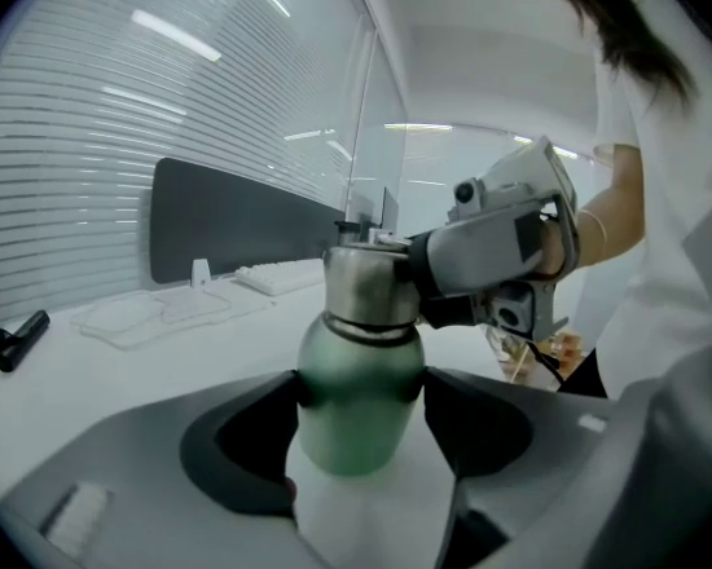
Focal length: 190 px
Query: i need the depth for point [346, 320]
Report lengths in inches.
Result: Looks like 2.8 in.
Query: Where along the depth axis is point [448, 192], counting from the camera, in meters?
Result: I'd say 1.835 m.
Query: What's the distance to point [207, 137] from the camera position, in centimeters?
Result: 30.3 cm, roughly.
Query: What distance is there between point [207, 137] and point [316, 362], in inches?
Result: My estimate is 20.8 in.
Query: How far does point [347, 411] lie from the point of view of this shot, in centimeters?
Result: Estimated at 6.9 cm.
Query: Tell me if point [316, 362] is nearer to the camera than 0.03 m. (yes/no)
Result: no
